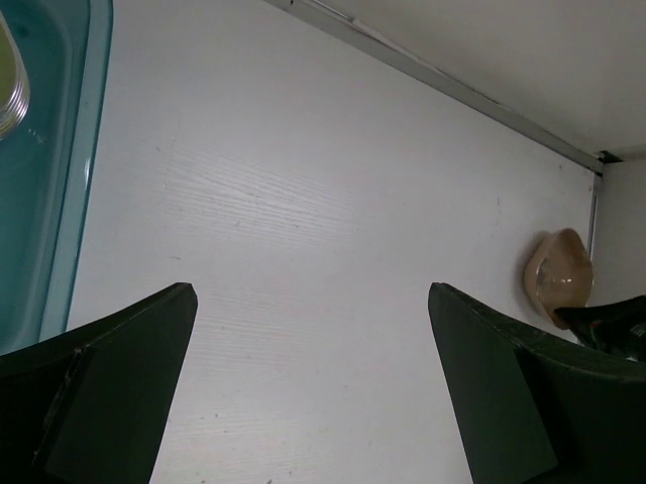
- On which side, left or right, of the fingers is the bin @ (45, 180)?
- left
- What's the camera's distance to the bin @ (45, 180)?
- roughly 311 mm
